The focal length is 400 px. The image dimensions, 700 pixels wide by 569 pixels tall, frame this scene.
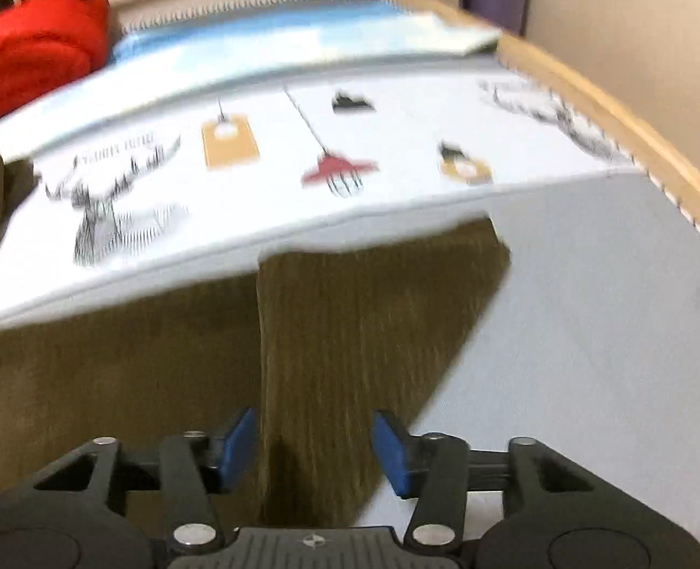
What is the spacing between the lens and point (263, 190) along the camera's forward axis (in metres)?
0.363

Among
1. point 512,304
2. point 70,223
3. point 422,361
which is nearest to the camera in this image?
point 422,361

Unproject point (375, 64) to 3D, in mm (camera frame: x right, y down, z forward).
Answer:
(47, -357, 588)

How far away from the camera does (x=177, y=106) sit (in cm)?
50.3

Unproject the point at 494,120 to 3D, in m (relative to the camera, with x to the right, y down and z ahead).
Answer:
(0.189, -0.214, 0.472)

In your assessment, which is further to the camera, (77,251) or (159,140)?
(159,140)

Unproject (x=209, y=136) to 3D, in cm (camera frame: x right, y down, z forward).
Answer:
(-16.1, -17.7, 43.4)

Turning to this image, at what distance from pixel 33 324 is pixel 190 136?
288 mm

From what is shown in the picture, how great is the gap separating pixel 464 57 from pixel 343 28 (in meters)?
0.269

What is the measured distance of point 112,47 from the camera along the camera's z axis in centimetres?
70.1

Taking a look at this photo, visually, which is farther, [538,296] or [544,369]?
[538,296]

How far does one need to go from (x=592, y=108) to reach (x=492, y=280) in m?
0.447

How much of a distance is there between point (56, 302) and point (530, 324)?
1.244ft

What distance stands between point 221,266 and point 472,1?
1145 millimetres

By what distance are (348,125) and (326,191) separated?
0.133 m

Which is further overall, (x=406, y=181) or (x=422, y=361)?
(x=406, y=181)

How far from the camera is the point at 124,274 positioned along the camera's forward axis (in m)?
0.297

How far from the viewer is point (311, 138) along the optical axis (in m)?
0.425

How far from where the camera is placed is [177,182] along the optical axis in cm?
37.7

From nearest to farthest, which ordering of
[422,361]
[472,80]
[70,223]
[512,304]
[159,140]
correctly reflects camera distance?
[422,361], [512,304], [70,223], [159,140], [472,80]

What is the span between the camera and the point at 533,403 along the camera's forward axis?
0.232 m

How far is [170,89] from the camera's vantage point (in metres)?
0.536

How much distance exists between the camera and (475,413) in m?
0.228
